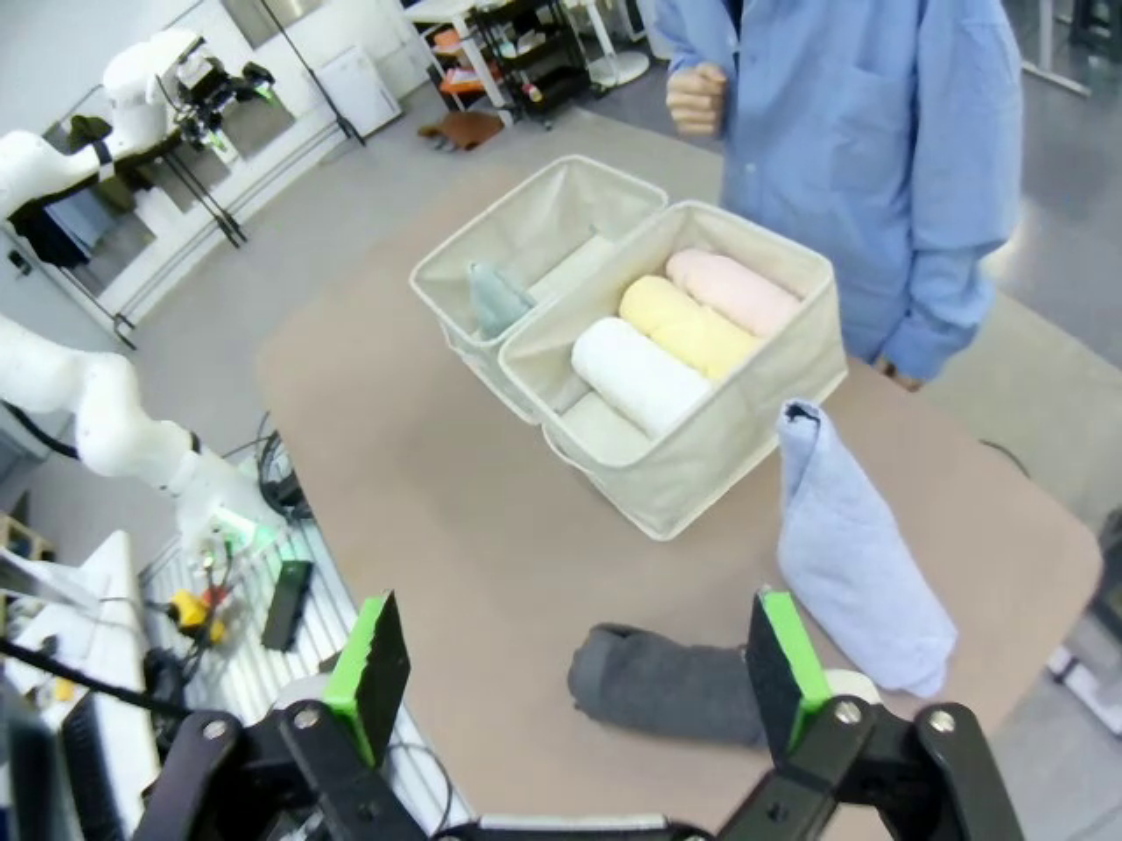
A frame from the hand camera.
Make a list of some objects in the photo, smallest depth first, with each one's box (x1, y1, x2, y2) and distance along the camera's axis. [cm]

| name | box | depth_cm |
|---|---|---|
| light blue folded cloth | [778, 401, 957, 697] | 42.9 |
| dark gray rolled cloth | [568, 624, 766, 746] | 47.2 |
| beige fabric storage bin | [500, 201, 847, 540] | 54.2 |
| pink rolled towel | [666, 249, 801, 338] | 61.6 |
| white rolled towel | [572, 317, 712, 438] | 61.6 |
| yellow rolled towel | [619, 275, 759, 380] | 62.4 |
| beige fabric storage bin | [410, 156, 668, 422] | 85.3 |

